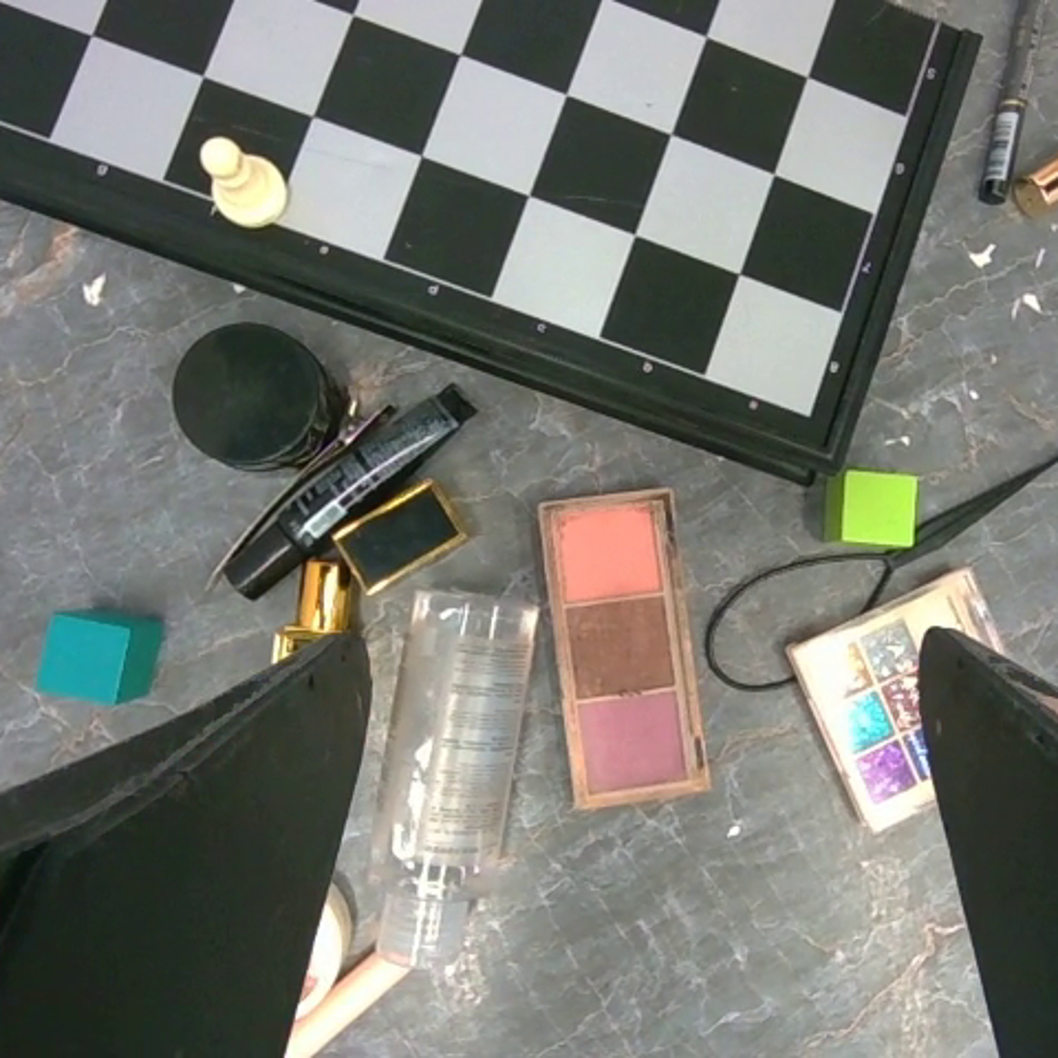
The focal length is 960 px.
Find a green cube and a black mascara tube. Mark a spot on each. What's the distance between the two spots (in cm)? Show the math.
Green cube: pixel (102, 640), depth ≈ 29.5 cm
Black mascara tube: pixel (393, 450), depth ≈ 31.0 cm
Gap in the image plane ≈ 10.6 cm
Depth gap = 31.0 - 29.5 = 1.5 cm
Straight-line distance = √(gap in the image plane² + depth gap²) = √(10.6² + 1.5²) = 10.7 cm
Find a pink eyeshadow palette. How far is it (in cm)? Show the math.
Pixel: (613, 567)
Opposite edges: (605, 497), (643, 801)
Apparent size = √((643 - 605)² + (801 - 497)²) = 306 px
Real size ≈ 10.5 cm
Distance = focal length · real size / apparent size = 960 · 10.5 / 306 = 32.9 cm
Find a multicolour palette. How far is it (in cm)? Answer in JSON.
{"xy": [854, 666], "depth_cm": 33.4}
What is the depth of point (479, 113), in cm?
30.0
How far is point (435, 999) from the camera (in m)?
0.323
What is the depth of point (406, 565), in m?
0.306
